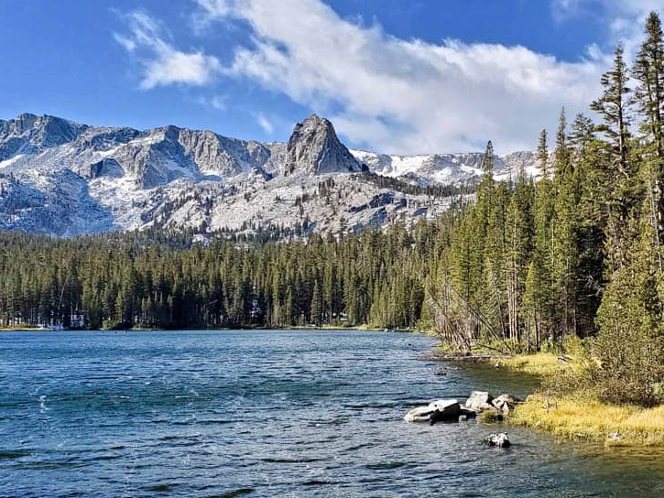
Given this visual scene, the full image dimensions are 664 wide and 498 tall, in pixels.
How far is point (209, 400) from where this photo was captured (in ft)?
152

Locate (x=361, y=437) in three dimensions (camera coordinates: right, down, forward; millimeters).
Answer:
(1507, 9678, 32961)

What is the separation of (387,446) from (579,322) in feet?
151

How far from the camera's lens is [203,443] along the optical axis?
32220 mm

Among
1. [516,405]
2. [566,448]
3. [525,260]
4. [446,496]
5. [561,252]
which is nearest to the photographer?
[446,496]

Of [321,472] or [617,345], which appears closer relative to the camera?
[321,472]

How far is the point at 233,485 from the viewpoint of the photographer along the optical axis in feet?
81.5

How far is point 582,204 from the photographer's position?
66.7m

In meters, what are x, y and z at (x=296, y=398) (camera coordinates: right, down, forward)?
(-2.60, 10.90, 46.70)

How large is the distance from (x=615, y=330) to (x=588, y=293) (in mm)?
32010

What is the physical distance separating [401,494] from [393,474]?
2.68m

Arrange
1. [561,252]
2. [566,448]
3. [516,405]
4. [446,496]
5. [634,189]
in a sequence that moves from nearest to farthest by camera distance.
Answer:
[446,496] → [566,448] → [516,405] → [634,189] → [561,252]

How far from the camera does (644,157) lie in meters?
56.9

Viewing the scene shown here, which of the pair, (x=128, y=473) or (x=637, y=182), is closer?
(x=128, y=473)

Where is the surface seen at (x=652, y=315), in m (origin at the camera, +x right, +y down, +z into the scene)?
(18.22, 3.77, 36.35)

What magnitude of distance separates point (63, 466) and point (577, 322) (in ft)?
187

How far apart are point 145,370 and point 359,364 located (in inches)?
923

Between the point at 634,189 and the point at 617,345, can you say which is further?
the point at 634,189

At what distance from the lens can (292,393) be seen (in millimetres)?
49578

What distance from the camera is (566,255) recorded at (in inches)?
2569

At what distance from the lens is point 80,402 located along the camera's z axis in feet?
151

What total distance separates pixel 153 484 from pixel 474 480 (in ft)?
41.1

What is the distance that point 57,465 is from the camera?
92.5ft
